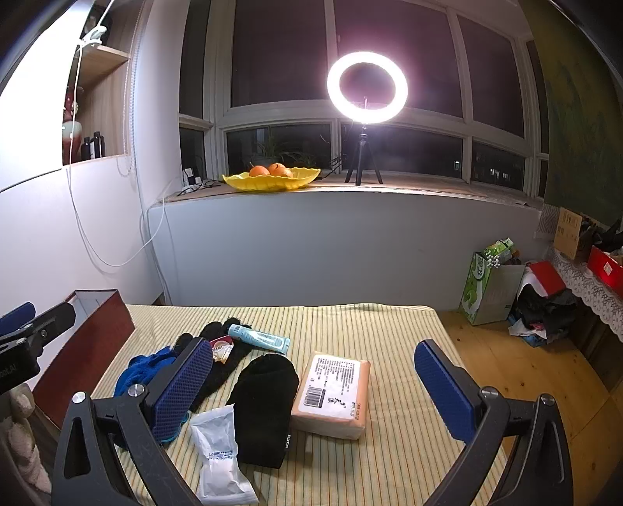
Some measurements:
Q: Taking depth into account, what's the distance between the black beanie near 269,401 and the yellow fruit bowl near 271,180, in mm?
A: 537 mm or so.
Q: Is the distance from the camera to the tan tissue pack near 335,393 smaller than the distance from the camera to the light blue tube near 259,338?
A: Yes
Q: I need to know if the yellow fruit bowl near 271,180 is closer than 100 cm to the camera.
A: Yes
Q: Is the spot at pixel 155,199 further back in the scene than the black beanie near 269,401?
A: Yes
